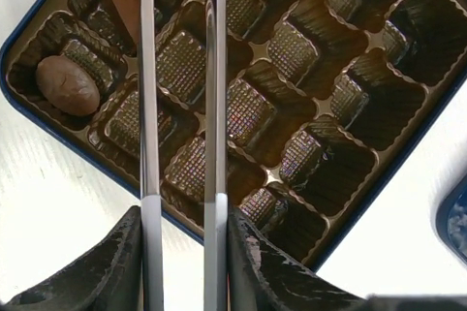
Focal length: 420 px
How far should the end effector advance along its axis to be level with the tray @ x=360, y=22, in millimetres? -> About 124 millimetres.
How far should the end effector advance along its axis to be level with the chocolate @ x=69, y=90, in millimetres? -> About 84 millimetres.
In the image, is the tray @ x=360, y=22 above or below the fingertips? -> Above.
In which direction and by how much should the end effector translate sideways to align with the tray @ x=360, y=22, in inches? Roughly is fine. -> Right: 4 inches.
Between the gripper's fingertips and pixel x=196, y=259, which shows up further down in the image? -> Pixel x=196, y=259.
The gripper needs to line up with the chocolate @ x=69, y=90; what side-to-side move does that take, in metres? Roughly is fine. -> Left: 0.06 metres.
